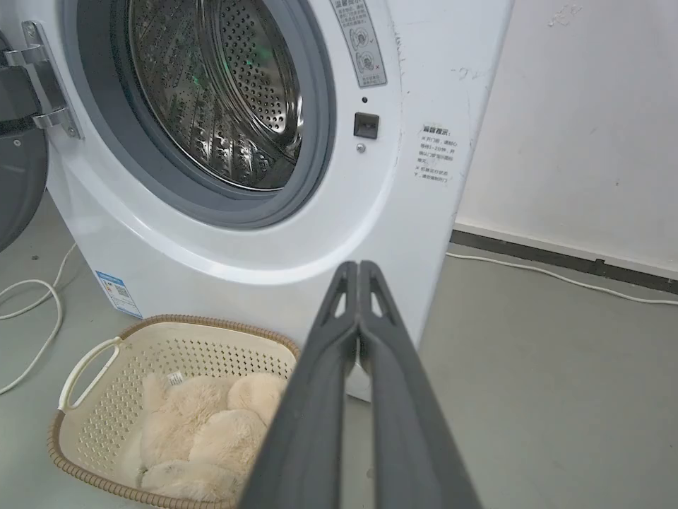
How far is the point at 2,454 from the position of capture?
0.533m

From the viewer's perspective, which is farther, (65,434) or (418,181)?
(65,434)

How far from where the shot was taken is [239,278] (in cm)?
50.1

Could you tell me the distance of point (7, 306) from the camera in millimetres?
769

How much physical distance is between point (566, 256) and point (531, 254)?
7.9cm

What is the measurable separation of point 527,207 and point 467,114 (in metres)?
0.665

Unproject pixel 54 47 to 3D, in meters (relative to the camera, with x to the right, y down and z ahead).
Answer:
(-0.337, -0.245, 0.397)

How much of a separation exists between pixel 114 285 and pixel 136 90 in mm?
366

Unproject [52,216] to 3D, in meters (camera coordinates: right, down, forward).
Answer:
(-0.865, -0.114, 1.039)

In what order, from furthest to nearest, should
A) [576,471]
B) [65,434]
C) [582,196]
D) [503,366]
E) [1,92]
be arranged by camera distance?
1. [582,196]
2. [503,366]
3. [576,471]
4. [65,434]
5. [1,92]

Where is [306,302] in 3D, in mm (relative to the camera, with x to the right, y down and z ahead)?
(-46, 65, 473)

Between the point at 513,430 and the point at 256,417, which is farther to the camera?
the point at 513,430

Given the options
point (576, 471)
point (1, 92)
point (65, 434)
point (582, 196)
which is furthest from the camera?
point (582, 196)

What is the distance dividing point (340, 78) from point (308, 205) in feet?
0.469

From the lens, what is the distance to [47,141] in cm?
46.0

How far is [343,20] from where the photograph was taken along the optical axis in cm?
27.2

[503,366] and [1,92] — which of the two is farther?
[503,366]

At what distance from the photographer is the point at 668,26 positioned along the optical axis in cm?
54.0

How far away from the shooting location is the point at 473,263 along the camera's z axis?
90.6 cm

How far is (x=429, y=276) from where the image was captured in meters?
0.368

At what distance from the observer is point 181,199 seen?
475 millimetres

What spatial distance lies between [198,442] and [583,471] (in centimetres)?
58.4

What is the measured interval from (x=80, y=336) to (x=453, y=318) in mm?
787
